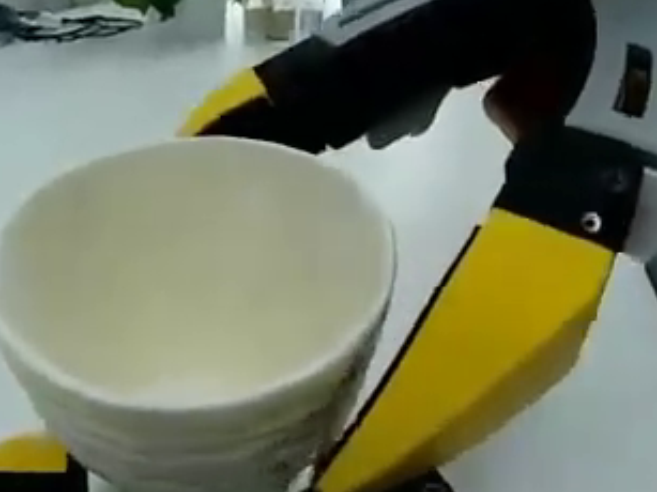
### If I'm looking through this camera, how far away is the surface at x=347, y=202? Give it in centimetres.
Around 9.3 centimeters

### Looking at this photo, what's the depth of the surface at x=174, y=319? Give it in centimetres.
Around 10.1 centimeters

### Estimate the camera's range to the surface at x=435, y=101. Give it in centimetres.
Around 13.6 centimeters

### Is the surface at x=405, y=266 nearer to the camera than the surface at x=369, y=206, or the other way round?
The surface at x=369, y=206

### Which one is more in the foreground, the surface at x=405, y=176 or the surface at x=93, y=257?
The surface at x=93, y=257

